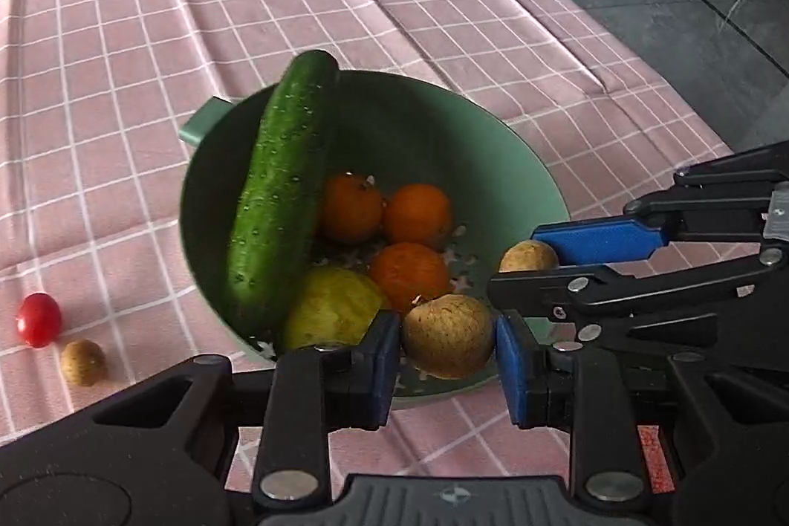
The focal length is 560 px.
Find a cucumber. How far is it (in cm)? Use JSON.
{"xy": [279, 203], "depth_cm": 23.2}
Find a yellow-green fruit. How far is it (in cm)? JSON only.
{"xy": [337, 304], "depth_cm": 24.0}
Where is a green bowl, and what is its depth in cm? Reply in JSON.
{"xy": [403, 130], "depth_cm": 34.3}
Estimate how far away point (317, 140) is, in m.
0.25
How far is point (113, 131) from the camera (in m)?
0.33
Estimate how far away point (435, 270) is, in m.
0.30
